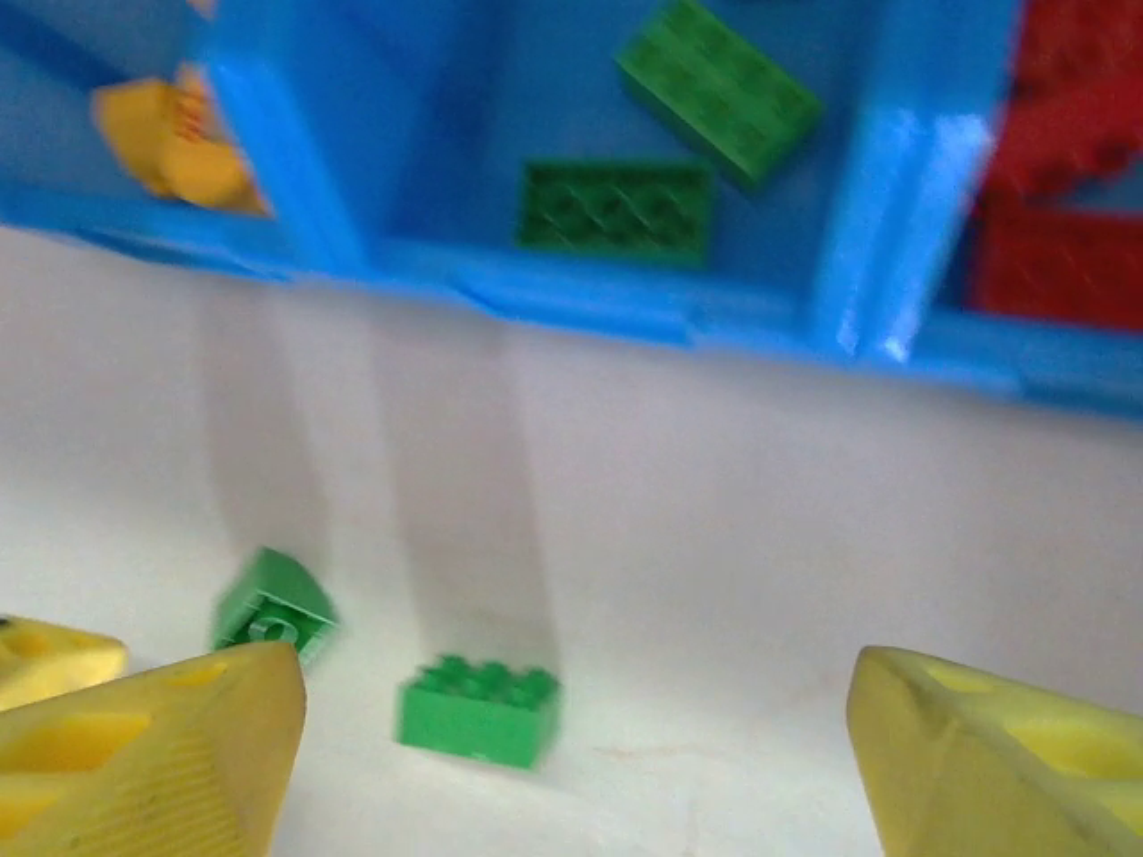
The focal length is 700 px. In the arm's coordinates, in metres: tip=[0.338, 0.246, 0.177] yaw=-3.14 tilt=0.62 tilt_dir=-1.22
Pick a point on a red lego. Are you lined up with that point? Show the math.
Red lego: pixel (1074, 134)
Where the gripper would land if lowered vertically: (680, 574)
Error right in the image ≈ 0.114 m
Error up in the image ≈ 0.128 m
Image right, in the arm's axes = (cos(yaw), sin(yaw)) = (cos(-3.14), sin(-3.14)) = (-1.000, -0.002)
Image up, in the arm's axes = (-sin(yaw), cos(yaw)) = (0.002, -1.000)
Move = error right * image right + error up * image up = 0.114 * (-1.000, -0.002) + 0.128 * (0.002, -1.000) = (-0.114, -0.128) m
Goal = tip + move = (0.338, 0.246) + (-0.114, -0.128) = (0.224, 0.118) m
Length of the move = sqrt((-0.114)^2 + (-0.128)^2) = 0.171 m
Lined up (within 0.02 m)? 0.171 >= 0.02, so no
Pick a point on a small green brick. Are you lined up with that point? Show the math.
Small green brick: pixel (613, 209)
Where the gripper would land if lowered vertically: (680, 574)
Error right in the image ≈ -0.019 m
Error up in the image ≈ 0.121 m
Image right, in the arm's axes = (cos(yaw), sin(yaw)) = (cos(-3.14), sin(-3.14)) = (-1.000, -0.002)
Image up, in the arm's axes = (-sin(yaw), cos(yaw)) = (0.002, -1.000)
Move = error right * image right + error up * image up = -0.019 * (-1.000, -0.002) + 0.121 * (0.002, -1.000) = (0.019, -0.121) m
Goal = tip + move = (0.338, 0.246) + (0.019, -0.121) = (0.357, 0.125) m
Length of the move = sqrt(0.019^2 + (-0.121)^2) = 0.122 m
Lined up (within 0.02 m)? 0.122 >= 0.02, so no
